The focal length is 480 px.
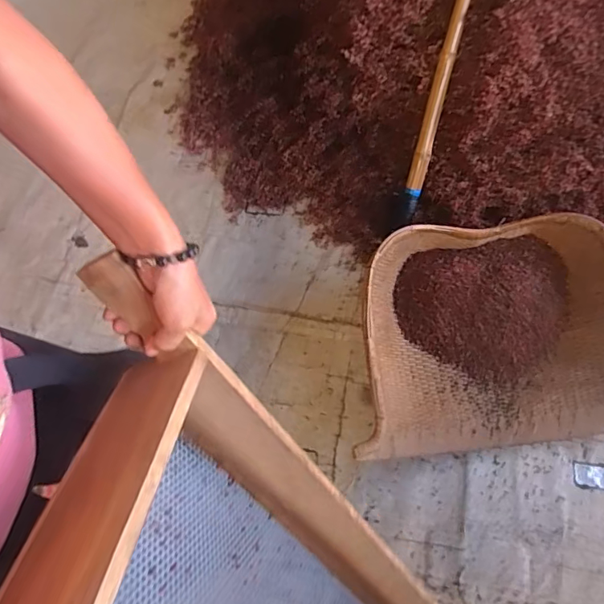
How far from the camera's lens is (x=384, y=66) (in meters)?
1.219

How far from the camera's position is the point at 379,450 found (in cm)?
106.7

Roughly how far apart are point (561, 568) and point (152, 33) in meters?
2.053

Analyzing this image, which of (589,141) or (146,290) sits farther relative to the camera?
(589,141)

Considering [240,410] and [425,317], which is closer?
[240,410]

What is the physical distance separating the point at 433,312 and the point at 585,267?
1.271ft

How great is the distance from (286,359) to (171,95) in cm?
97.5

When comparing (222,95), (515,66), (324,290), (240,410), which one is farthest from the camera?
(222,95)

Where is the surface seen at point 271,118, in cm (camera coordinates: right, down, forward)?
(-9.1, -54.8, 144.2)

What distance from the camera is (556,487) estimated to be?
109.5cm

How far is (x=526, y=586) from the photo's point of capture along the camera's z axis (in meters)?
1.018

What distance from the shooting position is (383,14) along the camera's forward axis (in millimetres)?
1173

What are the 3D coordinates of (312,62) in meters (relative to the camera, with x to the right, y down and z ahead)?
(0.028, -0.650, 1.302)

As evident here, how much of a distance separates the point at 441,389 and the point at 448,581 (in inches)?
16.59

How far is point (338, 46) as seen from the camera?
122.9 centimetres

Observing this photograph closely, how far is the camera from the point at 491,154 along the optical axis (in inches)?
48.81

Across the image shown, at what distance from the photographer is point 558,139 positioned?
119.1cm

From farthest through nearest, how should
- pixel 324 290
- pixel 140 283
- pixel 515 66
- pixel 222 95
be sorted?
pixel 222 95 > pixel 324 290 > pixel 515 66 > pixel 140 283

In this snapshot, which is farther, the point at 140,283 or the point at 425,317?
the point at 425,317

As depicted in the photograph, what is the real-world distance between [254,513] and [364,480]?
0.576 meters

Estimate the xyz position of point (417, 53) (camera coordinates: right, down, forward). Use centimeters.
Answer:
(28.9, -62.1, 118.5)

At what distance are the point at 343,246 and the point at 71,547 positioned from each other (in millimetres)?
1135

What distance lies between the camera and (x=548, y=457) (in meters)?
1.123
